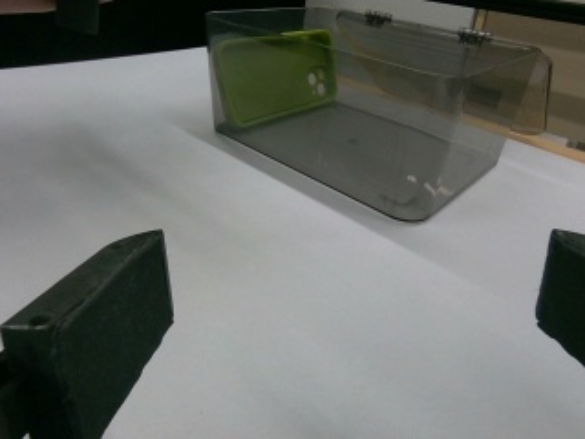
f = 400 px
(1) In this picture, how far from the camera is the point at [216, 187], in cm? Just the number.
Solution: 29.4
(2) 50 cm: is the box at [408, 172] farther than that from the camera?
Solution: No
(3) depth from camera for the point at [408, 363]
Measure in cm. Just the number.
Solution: 17.4
